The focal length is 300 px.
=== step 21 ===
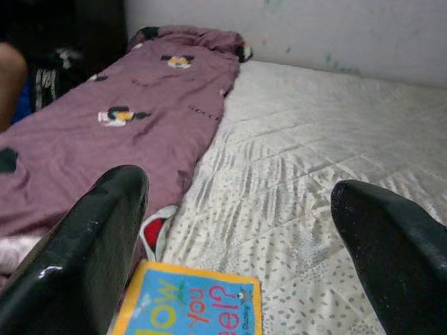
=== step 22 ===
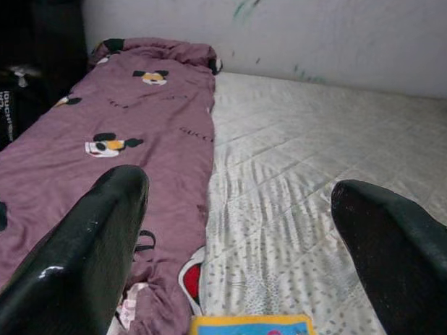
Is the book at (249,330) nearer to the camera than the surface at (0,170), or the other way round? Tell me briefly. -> The book at (249,330).
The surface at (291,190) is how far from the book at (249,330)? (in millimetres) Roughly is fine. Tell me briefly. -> roughly 357 millimetres
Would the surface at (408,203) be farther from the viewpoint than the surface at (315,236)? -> No
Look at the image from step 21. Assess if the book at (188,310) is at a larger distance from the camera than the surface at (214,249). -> No
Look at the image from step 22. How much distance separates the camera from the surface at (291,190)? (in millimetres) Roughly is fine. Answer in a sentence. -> The camera is 692 millimetres from the surface at (291,190).
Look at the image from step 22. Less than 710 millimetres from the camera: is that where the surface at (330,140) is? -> No
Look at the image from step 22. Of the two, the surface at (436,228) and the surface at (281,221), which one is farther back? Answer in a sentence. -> The surface at (281,221) is the more distant one.
